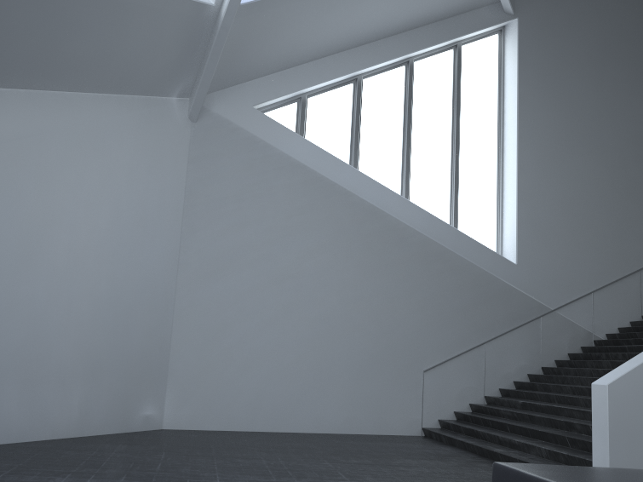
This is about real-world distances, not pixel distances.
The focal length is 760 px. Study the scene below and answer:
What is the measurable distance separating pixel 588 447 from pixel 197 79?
8730 millimetres

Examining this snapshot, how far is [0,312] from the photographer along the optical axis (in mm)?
9734

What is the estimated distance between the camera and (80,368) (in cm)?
1117

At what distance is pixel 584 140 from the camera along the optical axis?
18.2m

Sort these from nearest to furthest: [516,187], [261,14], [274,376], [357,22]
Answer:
[261,14] → [274,376] → [357,22] → [516,187]

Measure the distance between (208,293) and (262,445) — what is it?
3.25 metres

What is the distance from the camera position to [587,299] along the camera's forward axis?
17601mm

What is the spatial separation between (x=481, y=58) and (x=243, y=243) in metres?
7.85

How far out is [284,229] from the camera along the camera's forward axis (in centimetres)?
1455

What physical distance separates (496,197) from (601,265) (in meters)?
2.98

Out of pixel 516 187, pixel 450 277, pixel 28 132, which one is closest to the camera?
pixel 28 132

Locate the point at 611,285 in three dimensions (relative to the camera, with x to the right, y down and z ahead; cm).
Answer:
(677, 104, 1797)

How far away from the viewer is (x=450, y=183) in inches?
672

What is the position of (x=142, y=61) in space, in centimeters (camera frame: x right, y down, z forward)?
(-287, -288, 1194)

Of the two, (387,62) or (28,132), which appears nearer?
(28,132)

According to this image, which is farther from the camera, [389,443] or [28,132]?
[389,443]

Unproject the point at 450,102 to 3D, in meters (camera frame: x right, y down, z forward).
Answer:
(2.96, -3.19, 17.39)

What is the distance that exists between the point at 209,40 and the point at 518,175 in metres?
7.94

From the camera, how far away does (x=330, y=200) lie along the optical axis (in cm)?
1506

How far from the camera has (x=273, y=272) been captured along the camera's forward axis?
1436 cm

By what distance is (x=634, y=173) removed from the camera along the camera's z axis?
18773 mm

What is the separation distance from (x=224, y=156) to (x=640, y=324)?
10402mm

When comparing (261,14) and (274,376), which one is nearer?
(261,14)
